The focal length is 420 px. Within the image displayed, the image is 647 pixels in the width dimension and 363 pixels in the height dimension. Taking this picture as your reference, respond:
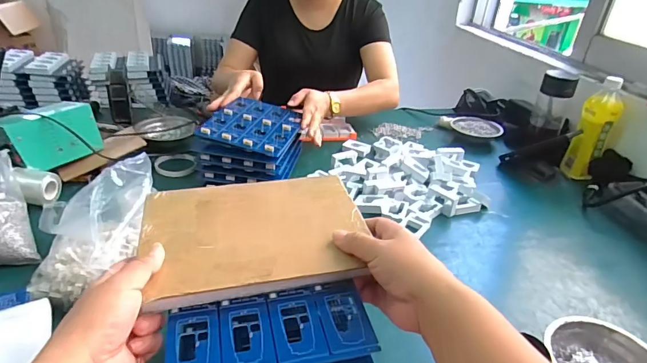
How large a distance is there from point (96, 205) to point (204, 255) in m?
0.270

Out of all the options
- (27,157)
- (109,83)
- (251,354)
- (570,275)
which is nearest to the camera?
(251,354)

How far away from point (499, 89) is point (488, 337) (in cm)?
110.0

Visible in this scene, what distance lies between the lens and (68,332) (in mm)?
282

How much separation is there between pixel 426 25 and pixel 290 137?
2.749 ft

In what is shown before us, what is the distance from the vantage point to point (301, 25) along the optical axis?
106.9 centimetres

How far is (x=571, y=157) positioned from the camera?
893 millimetres

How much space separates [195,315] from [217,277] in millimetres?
35

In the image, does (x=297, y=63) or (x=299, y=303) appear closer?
(x=299, y=303)

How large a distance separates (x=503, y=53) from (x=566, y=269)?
2.474 feet

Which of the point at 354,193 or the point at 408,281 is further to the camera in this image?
the point at 354,193

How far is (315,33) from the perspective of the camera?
3.546 ft

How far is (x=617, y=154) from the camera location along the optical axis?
0.844 meters

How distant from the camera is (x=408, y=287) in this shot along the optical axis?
0.330 meters

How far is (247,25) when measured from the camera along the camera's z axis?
44.00 inches

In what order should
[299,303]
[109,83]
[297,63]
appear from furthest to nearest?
[297,63] → [109,83] → [299,303]

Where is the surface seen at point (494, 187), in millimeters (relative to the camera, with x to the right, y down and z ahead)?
(368, 13, 895)

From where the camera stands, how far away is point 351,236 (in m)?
0.375

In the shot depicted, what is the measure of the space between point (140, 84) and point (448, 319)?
1075mm

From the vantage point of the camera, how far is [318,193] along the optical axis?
0.459m

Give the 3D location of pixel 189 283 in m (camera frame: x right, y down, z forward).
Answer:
(-0.110, 0.084, 0.342)

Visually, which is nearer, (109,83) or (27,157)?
(27,157)

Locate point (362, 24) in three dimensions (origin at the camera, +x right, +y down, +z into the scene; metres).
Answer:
(0.101, -0.406, 1.075)
